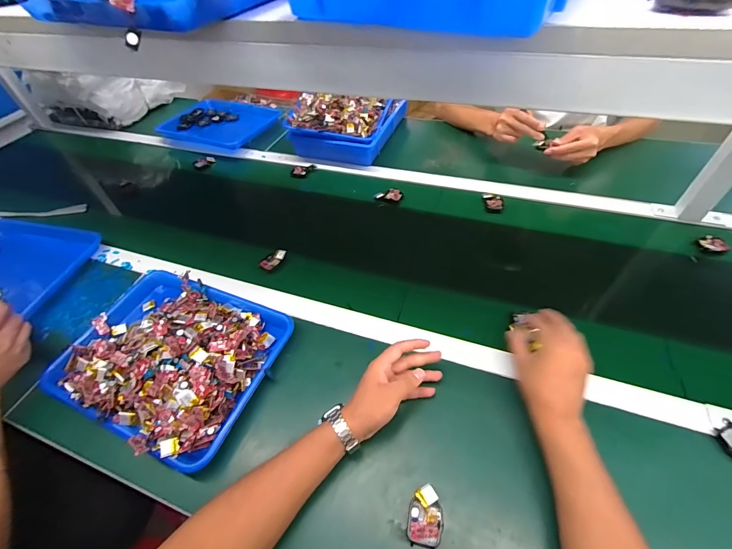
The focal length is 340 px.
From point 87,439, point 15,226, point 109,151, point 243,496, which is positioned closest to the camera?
point 243,496

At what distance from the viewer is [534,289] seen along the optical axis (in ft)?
3.61

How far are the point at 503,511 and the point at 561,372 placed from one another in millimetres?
174

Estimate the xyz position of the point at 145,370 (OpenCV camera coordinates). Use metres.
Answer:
(-0.302, 0.132, 0.462)

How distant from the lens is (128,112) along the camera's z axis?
1.05 metres

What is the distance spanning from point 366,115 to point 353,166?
0.13 m

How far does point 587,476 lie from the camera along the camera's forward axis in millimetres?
349

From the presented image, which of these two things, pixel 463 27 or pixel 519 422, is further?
pixel 519 422

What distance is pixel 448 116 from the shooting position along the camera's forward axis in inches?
38.29

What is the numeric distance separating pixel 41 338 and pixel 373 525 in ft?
2.06

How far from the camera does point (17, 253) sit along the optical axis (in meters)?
0.73

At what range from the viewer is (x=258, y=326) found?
1.821 ft

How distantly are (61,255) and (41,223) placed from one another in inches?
4.50

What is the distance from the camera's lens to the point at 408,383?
1.421 ft

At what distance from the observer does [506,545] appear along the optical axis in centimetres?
37.0

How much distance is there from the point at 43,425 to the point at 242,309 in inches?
13.74

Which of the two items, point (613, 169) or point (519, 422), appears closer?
point (519, 422)

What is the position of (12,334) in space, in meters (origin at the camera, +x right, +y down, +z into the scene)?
(-0.508, 0.087, 0.485)

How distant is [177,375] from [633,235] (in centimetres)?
93.7

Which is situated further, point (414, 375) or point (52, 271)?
point (52, 271)

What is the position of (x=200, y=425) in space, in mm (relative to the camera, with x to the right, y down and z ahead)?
(-223, 203, 455)

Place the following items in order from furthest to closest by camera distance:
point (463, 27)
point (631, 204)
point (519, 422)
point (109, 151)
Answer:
1. point (109, 151)
2. point (631, 204)
3. point (519, 422)
4. point (463, 27)

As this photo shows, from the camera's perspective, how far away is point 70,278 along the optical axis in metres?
0.65
